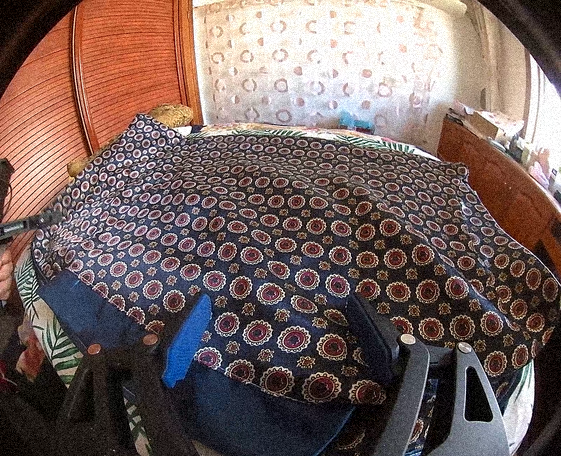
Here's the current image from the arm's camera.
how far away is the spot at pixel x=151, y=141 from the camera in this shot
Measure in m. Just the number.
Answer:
0.33
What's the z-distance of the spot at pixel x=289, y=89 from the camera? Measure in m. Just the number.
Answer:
1.62
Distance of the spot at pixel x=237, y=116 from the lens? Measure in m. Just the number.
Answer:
1.91
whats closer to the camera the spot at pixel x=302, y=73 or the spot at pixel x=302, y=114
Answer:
spot at pixel x=302, y=73
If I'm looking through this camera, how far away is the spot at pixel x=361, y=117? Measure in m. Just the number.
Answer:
1.63
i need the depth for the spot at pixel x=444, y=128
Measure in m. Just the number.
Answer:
1.36
